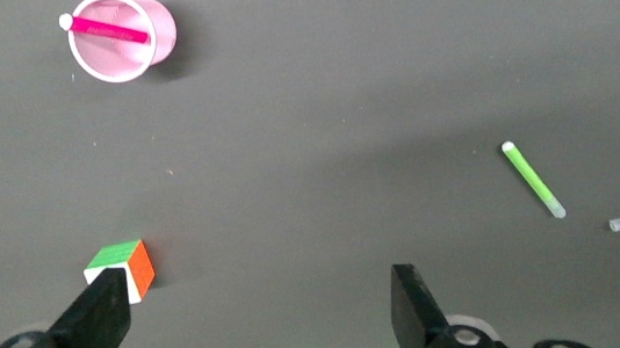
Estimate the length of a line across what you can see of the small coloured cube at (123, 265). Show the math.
Real span ≈ 8.4 cm
Opposite edges: (97, 253), (153, 280)
Apparent span = √((153 - 97)² + (280 - 253)²) = 62 px
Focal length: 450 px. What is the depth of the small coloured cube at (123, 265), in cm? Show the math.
Depth = focal length · real span / apparent span = 450 · 8.4 / 62 = 61.0 cm
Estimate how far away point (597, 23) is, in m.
0.538
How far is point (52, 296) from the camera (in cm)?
66.4
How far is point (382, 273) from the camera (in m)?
0.641
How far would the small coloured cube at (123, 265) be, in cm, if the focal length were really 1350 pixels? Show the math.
Depth = focal length · real span / apparent span = 1350 · 8.4 / 62 = 182.9 cm
